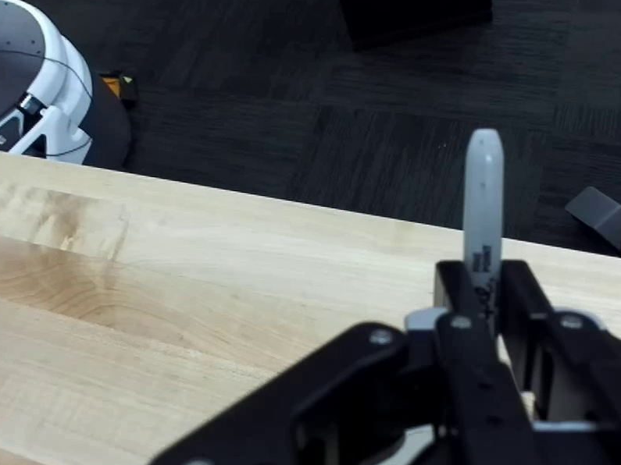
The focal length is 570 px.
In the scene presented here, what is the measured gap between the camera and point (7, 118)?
1.28m

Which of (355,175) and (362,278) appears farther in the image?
(355,175)

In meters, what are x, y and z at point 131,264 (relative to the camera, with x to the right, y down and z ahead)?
(-0.118, 0.021, 0.400)

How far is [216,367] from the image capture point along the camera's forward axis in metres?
0.35

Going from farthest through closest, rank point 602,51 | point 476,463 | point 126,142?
point 126,142, point 602,51, point 476,463

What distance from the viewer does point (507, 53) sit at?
1.44 m

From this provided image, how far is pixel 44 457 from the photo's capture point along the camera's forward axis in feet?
1.17

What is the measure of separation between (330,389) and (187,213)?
31.8cm

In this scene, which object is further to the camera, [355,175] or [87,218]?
[355,175]

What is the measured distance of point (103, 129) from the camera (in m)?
1.50

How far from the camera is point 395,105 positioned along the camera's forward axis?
145.8cm

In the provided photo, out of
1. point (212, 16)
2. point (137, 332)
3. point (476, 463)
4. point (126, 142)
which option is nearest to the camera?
point (476, 463)

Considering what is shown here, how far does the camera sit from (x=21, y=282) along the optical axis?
419 millimetres

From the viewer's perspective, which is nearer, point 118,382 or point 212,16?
point 118,382

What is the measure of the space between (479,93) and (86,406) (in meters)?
1.27

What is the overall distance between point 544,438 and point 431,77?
4.826ft

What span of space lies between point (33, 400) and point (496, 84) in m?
1.30

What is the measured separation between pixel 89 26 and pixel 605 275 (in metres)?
1.95

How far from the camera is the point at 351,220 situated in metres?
0.37

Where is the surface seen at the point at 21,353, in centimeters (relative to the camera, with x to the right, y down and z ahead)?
(-18.4, 7.8, 39.3)

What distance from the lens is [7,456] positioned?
1.191 ft

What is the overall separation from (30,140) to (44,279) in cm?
101.9

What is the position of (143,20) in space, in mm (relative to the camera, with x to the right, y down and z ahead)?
(-511, -658, 1870)
